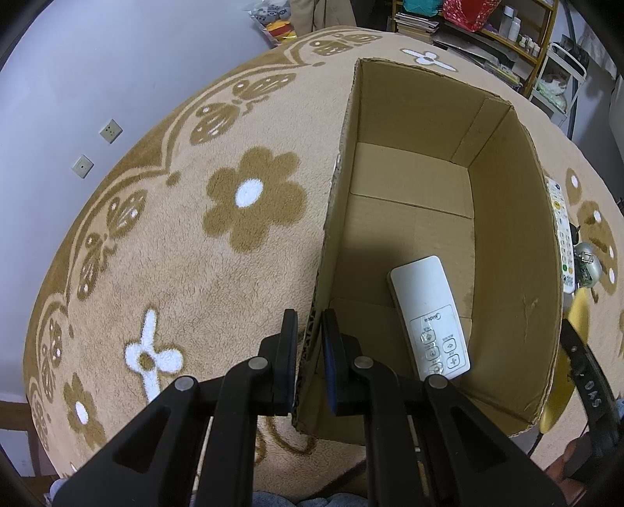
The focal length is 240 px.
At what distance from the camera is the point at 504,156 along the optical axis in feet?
0.468

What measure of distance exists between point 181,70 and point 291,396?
1225mm

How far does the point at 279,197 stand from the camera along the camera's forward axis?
230 millimetres

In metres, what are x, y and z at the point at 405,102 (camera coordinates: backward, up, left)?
(-0.166, 0.132, -0.084)

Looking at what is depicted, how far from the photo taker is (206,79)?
84.5 cm

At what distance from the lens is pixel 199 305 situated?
207 millimetres

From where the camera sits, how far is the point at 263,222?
22.3 centimetres

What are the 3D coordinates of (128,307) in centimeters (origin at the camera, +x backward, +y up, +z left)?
(-21.3, -6.0, 20.5)

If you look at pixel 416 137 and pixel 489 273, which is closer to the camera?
pixel 489 273

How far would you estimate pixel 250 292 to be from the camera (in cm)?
20.5

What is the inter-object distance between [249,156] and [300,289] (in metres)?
0.161

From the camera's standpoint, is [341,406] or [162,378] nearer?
[341,406]

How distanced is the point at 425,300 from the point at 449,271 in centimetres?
5.4

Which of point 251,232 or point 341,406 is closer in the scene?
point 341,406

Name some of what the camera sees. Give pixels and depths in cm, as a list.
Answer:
- white remote [429, 316]: 15.4 cm

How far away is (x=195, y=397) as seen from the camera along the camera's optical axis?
0.198ft

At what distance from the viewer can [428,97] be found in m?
0.151

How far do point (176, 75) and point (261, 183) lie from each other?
1.027 meters
